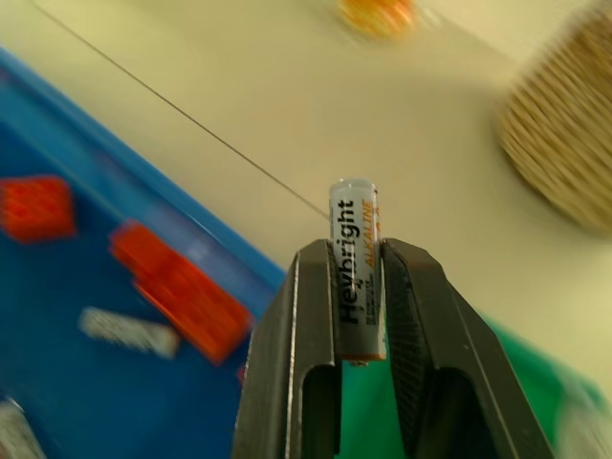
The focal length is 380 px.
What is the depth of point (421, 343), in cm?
6.1
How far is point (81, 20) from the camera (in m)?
0.330
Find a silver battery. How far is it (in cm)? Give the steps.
Position in the image: (356, 277)
Edges: (351, 180), (363, 361)
Size in the image = √((363 - 351)² + (361 - 180)²) = 181 px
Actual size ≈ 4.5 cm
Distance from the camera = focal length · actual size / size in the image = 380 · 4.5 / 181 = 9.4 cm
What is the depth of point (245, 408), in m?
0.056
